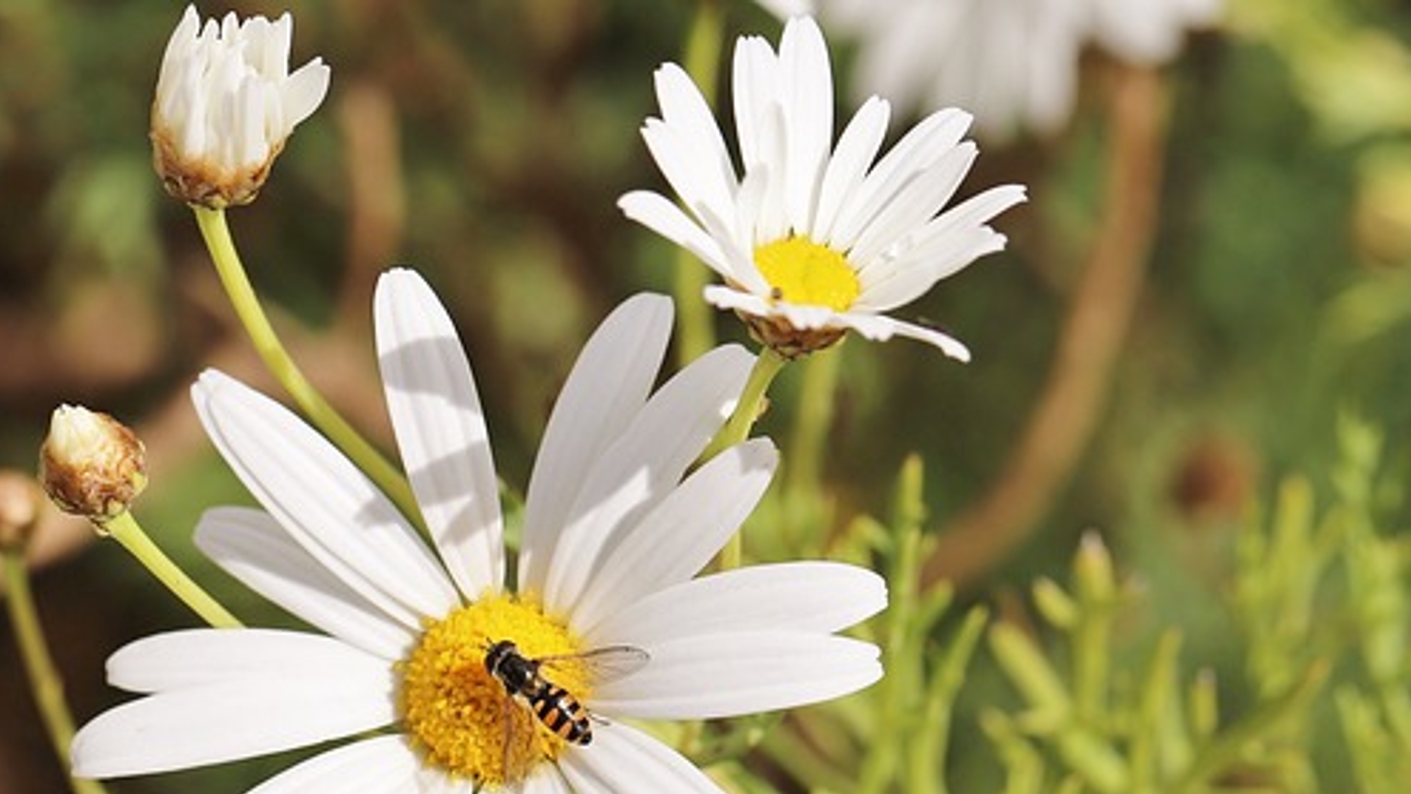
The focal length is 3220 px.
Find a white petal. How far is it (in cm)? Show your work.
Location: (439, 431)
Edges: (396, 271), (482, 593)
Size in the image = √((482 − 396)² + (593 − 271)²) = 333 px
Real size ≈ 2.0 cm
Distance = focal length × real size / size in the image = 3220 × 2.0 / 333 = 19.3 cm
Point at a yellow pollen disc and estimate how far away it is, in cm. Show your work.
Location: (473, 695)
Edges: (462, 775), (499, 596)
Size in the image = √((499 − 462)² + (775 − 596)²) = 183 px
Real size ≈ 1.1 cm
Distance = focal length × real size / size in the image = 3220 × 1.1 / 183 = 19.4 cm
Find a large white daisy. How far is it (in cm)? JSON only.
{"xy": [462, 715], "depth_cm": 19.6}
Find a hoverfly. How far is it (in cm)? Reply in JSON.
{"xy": [553, 692], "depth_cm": 19.1}
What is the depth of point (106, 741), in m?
0.18
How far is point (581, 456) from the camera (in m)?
0.19
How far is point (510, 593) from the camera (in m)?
0.20
